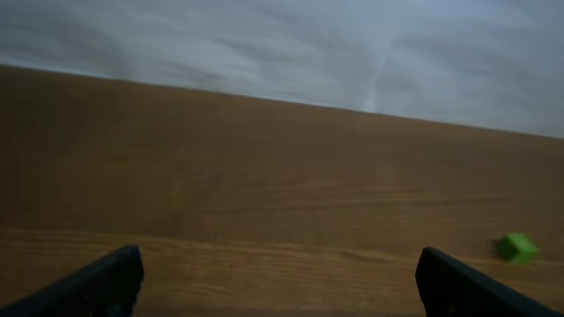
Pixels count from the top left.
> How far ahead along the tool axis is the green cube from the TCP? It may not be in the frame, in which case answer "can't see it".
Roughly 212 mm
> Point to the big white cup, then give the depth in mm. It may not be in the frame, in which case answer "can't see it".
can't see it
